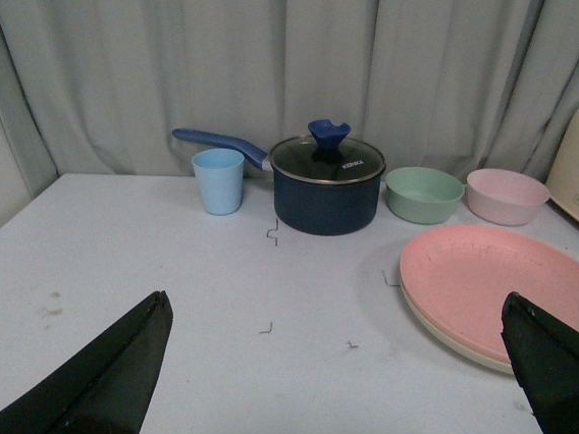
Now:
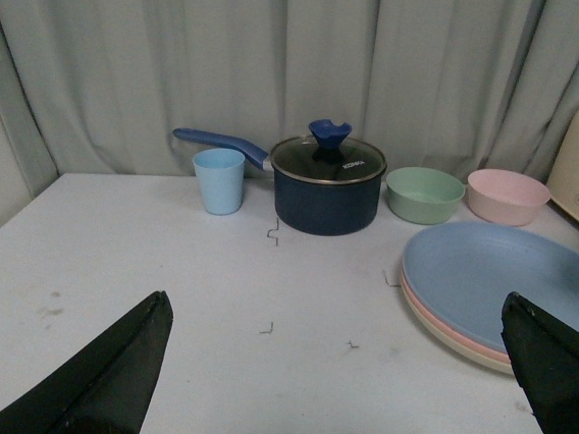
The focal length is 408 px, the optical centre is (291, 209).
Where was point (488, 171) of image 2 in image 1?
[488, 171]
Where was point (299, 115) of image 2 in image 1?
[298, 115]
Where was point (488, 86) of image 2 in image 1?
[487, 85]
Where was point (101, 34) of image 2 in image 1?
[100, 34]
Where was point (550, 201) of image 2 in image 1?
[550, 200]
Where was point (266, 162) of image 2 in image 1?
[265, 162]
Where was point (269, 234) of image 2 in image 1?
[268, 234]
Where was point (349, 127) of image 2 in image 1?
[348, 127]
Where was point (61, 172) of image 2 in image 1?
[61, 173]
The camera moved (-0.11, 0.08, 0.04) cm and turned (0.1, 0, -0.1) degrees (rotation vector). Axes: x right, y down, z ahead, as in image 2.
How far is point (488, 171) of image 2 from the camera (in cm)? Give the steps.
In image 1: (488, 171)
Lens distortion: small
Without the rotation = (488, 171) rotated by (-0.1, 0, 0.1) degrees = (488, 172)
Disparity in y = 172 − 171 = 1 px, too small to triangulate
Estimated depth ≈ 68.2 cm
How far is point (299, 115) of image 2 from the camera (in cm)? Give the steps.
In image 1: (298, 115)
Lens distortion: small
Without the rotation = (298, 115) rotated by (-0.1, 0, 0.1) degrees = (298, 116)
Disparity in x = 298 − 299 = -1 px, too small to triangulate
Estimated depth ≈ 64.3 cm
